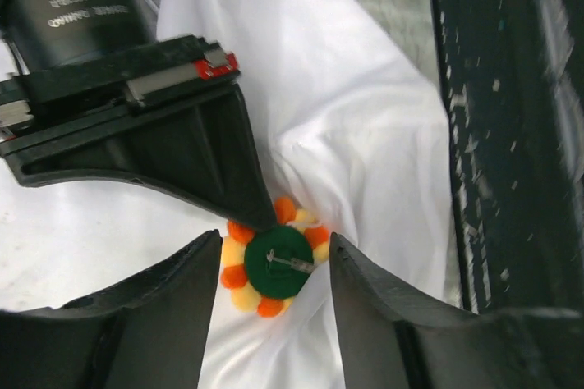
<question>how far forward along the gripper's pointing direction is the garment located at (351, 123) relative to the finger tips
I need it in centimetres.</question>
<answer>9.2cm</answer>
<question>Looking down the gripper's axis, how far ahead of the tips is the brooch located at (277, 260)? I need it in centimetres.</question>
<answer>1.6cm</answer>
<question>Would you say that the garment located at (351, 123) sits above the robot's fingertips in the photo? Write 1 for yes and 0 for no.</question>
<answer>1</answer>
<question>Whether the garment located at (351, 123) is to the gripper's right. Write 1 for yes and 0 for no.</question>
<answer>1</answer>
